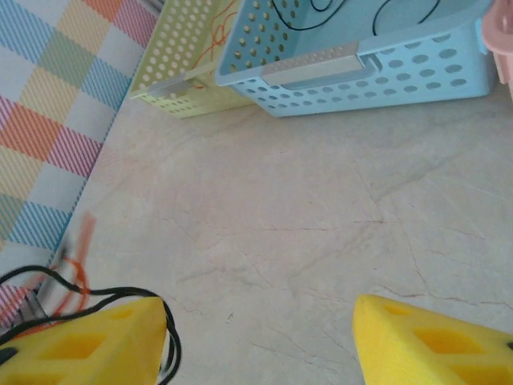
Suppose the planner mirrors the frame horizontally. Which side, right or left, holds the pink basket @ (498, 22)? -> left
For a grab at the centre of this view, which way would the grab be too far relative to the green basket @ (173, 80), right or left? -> right
